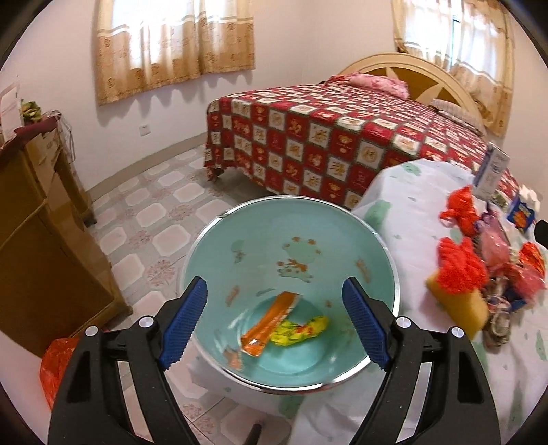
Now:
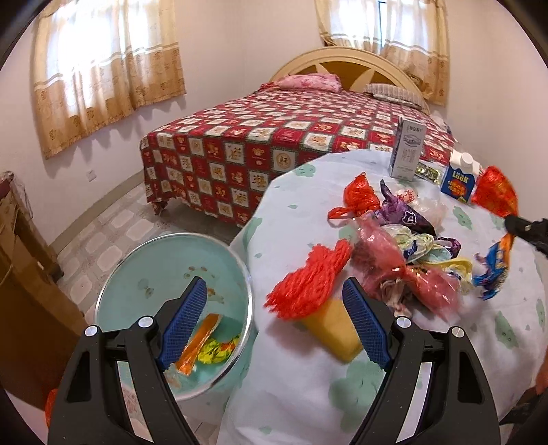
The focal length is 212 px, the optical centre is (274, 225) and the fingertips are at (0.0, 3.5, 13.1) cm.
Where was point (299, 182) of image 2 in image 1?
[411, 178]
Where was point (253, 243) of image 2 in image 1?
[388, 225]
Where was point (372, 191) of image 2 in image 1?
[472, 203]
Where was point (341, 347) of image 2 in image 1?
[477, 324]
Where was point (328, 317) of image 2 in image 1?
[472, 297]
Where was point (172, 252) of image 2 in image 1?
[279, 217]
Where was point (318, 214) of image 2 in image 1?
[432, 212]
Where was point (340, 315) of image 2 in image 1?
[477, 297]
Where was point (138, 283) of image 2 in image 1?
[232, 244]
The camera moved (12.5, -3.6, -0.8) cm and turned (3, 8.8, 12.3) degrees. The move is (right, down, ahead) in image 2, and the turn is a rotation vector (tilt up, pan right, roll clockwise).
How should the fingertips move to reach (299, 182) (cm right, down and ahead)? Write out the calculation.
Same point in image 1: (411, 178)
Lens distortion: too large to triangulate
Depth by eye ≈ 35.5 cm
Right of the camera = (x - centre x) * depth / focal length = (299 - 274) * 35.5 / 212 = 4.2 cm
Down from the camera = (y - centre y) * depth / focal length = (182 - 225) * 35.5 / 212 = -7.2 cm
Offset = (right, down, depth) - fingertips = (4.2, -7.2, 35.5) - (0.0, 3.5, 13.1) = (4.2, -10.7, 22.4) cm
Between the fingers? no
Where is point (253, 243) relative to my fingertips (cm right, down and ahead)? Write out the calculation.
Same point in image 1: (388, 225)
Lens distortion: too large to triangulate
Depth by eye ≈ 25.8 cm
Right of the camera = (x - centre x) * depth / focal length = (253 - 274) * 25.8 / 212 = -2.6 cm
Down from the camera = (y - centre y) * depth / focal length = (243 - 225) * 25.8 / 212 = 2.2 cm
Offset = (right, down, depth) - fingertips = (-2.6, 2.2, 25.8) - (0.0, 3.5, 13.1) = (-2.6, -1.3, 12.7) cm
Between the fingers? no
